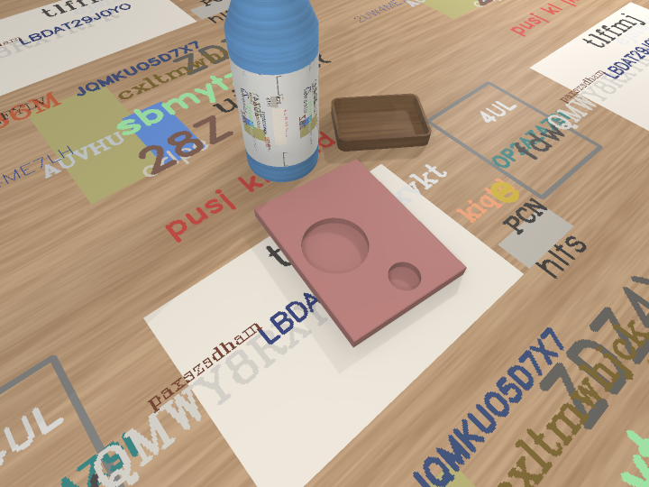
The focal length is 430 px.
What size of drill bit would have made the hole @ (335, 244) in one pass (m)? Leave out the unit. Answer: 0.04
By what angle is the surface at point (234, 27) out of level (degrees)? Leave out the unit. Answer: 65
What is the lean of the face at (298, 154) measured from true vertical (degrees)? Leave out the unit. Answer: 0
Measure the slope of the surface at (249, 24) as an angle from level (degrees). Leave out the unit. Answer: 65
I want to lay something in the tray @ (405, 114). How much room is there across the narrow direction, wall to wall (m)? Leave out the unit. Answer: 0.05
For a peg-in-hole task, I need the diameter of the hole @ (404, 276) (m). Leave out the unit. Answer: 0.02
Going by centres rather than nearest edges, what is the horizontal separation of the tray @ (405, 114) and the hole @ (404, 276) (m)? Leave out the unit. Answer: 0.14
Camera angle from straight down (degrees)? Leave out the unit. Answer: 35
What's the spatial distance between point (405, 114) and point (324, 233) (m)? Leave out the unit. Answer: 0.13
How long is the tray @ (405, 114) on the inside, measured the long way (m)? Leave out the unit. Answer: 0.07
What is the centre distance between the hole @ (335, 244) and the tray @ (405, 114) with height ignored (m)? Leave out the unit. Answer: 0.12
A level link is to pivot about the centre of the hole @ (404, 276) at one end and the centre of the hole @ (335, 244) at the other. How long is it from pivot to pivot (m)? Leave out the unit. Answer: 0.04
